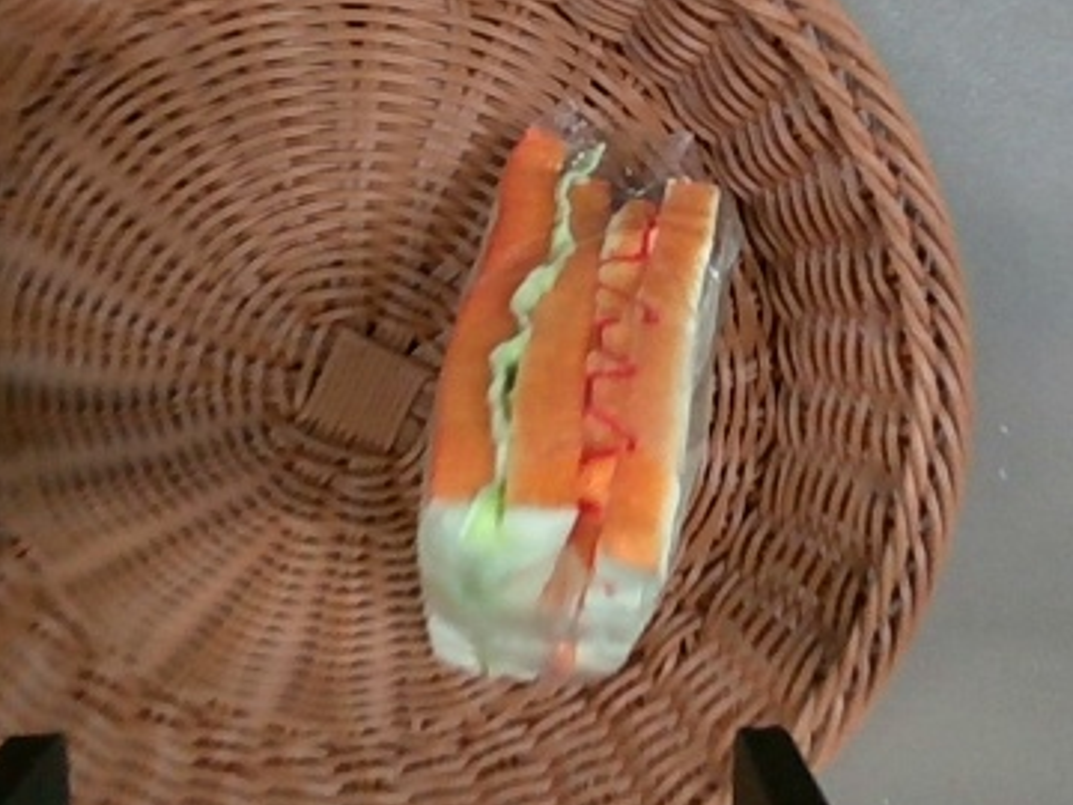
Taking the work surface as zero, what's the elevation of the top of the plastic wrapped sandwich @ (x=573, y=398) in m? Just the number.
0.114
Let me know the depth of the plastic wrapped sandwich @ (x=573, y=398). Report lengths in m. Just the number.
0.219
